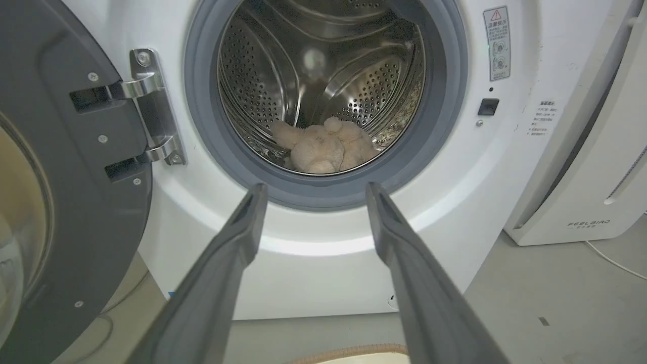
The distance from the camera to the surface at (x=84, y=20) comes out to 21.8 centimetres.
Seen from the camera, of the surface at (x=426, y=35) and the surface at (x=555, y=198) the further one is the surface at (x=555, y=198).
Along the camera's viewing axis, the surface at (x=128, y=255) is 29.2 centimetres out.
As for the surface at (x=316, y=56) and the surface at (x=148, y=183), the farther away is the surface at (x=316, y=56).
